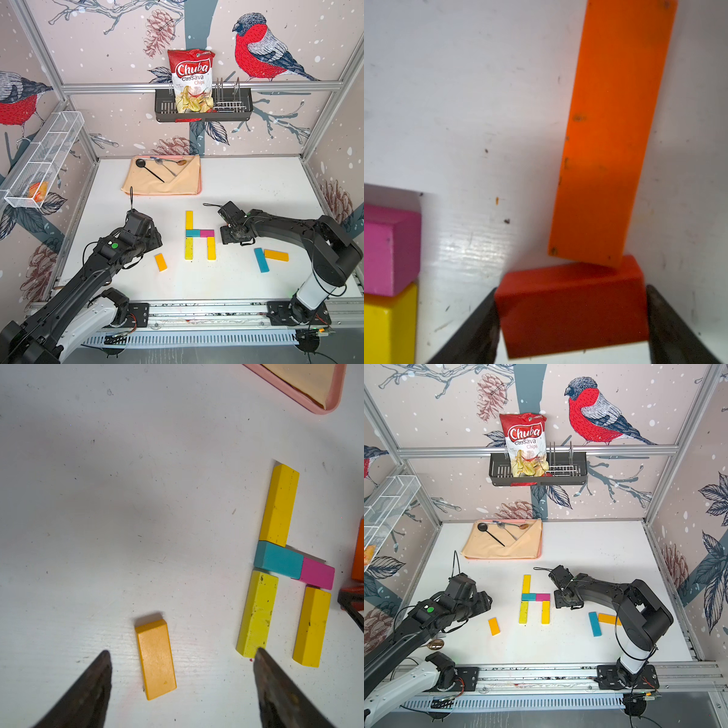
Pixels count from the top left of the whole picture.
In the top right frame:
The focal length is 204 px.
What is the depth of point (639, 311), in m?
0.077
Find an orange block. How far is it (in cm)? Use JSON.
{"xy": [612, 135], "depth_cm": 7.2}
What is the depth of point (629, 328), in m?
0.078
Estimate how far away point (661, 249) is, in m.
0.094
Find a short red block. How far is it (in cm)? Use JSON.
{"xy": [571, 308], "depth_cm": 7.7}
